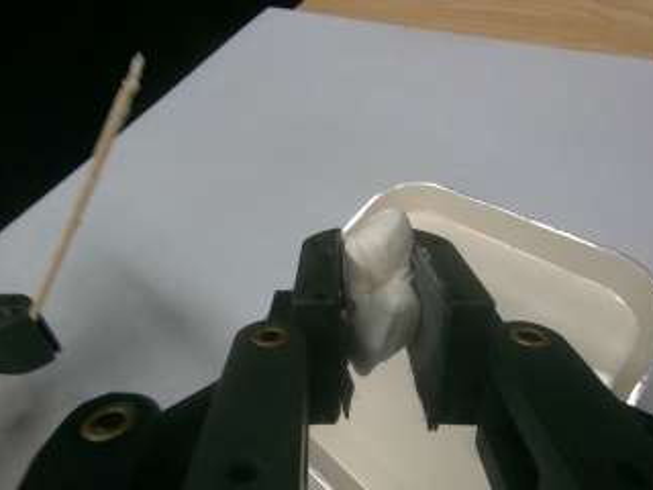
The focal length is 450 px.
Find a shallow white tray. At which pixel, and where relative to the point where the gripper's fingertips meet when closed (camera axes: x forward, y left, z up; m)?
[613, 260], offset (0.076, -0.114, 0.000)

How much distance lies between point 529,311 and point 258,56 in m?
0.365

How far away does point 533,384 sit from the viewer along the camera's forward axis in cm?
6.0

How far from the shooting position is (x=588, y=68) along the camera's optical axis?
282 millimetres

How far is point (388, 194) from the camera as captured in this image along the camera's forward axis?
0.835ft

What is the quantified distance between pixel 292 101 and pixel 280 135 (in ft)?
0.139

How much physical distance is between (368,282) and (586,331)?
14.5cm

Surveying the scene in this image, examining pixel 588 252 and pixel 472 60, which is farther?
pixel 472 60

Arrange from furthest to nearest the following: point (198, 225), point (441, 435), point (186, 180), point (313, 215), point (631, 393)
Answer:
1. point (186, 180)
2. point (198, 225)
3. point (313, 215)
4. point (441, 435)
5. point (631, 393)

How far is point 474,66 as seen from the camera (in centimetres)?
32.2

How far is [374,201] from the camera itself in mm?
253

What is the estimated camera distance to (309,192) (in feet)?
0.998

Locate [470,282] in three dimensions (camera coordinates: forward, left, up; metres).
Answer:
(0.081, -0.026, -0.007)

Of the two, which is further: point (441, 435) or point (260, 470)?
point (441, 435)

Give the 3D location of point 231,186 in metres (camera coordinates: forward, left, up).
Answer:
(0.338, 0.072, 0.044)

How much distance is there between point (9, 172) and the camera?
0.557 meters

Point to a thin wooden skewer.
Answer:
[88, 192]

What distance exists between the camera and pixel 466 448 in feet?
0.592

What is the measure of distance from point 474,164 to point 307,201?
0.358ft
